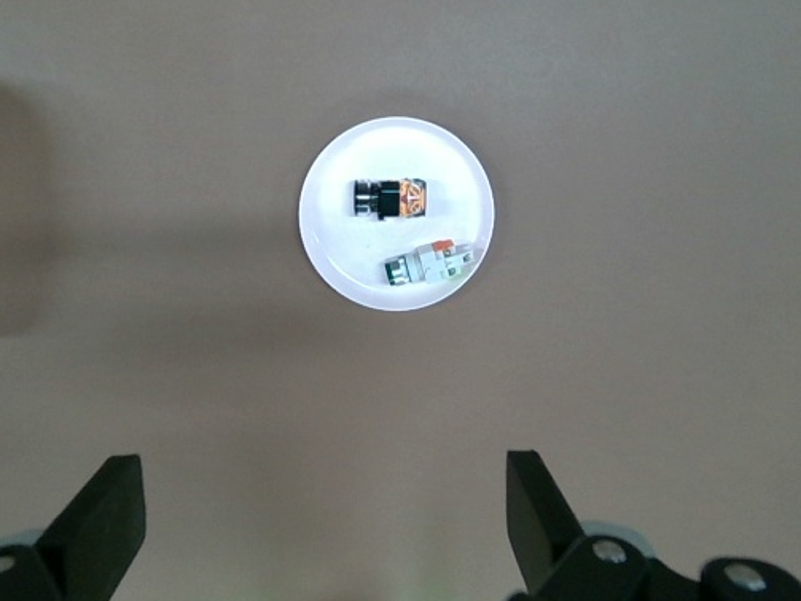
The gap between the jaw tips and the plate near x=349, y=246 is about 0.442 m.
